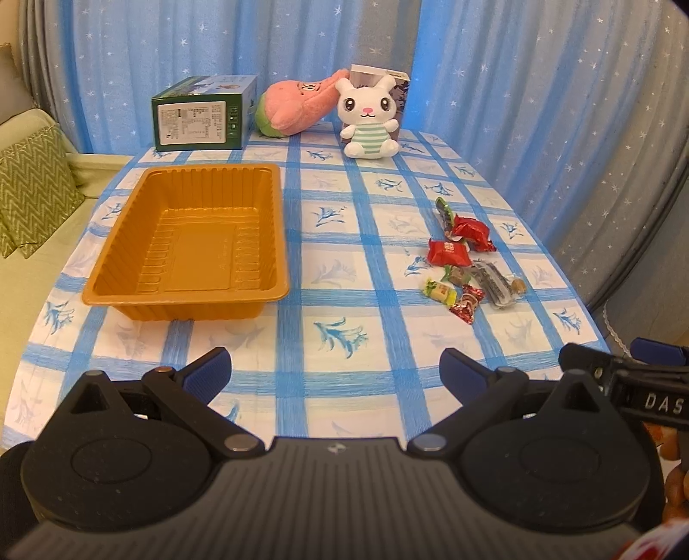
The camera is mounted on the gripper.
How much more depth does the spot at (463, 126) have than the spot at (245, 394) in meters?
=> 0.585 m
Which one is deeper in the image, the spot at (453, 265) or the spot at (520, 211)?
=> the spot at (520, 211)
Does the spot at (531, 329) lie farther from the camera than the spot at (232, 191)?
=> no
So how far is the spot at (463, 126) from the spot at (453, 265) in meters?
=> 0.657 m
